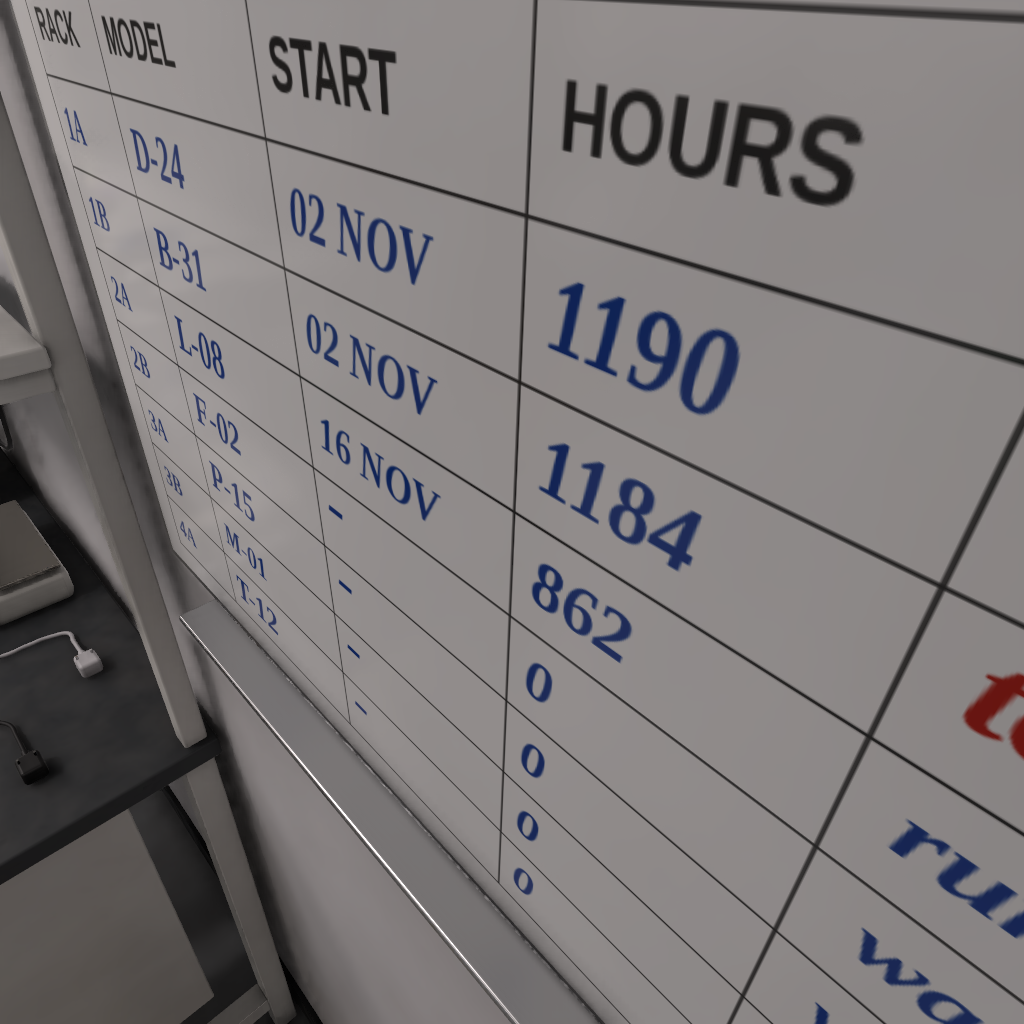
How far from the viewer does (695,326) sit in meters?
0.192

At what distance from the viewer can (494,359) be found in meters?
0.256

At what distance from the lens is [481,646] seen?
343mm

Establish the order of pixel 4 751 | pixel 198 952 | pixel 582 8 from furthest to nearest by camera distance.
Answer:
1. pixel 198 952
2. pixel 4 751
3. pixel 582 8

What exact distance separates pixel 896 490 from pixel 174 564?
792mm

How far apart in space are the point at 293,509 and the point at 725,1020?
33.9cm

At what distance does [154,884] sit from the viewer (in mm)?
1074

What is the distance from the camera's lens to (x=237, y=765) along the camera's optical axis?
1.003 meters

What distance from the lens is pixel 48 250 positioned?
60.3cm

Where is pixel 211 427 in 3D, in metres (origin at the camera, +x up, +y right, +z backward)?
(0.057, -0.204, -0.502)

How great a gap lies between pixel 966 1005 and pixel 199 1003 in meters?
1.449

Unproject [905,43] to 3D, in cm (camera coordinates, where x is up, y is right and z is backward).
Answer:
(8.6, 7.2, -13.6)

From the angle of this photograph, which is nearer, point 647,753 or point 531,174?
point 531,174

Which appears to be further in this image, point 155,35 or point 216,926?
point 216,926

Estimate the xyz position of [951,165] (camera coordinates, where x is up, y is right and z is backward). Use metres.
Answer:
(0.065, 0.082, -0.138)

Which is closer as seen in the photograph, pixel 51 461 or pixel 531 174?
pixel 531 174

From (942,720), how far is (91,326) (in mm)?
738

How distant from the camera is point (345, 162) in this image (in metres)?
0.276

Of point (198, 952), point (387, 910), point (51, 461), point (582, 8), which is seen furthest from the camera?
point (198, 952)

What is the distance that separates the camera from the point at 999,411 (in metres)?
0.148

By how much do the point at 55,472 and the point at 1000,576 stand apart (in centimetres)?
132.6

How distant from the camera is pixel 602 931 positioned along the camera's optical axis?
1.194ft
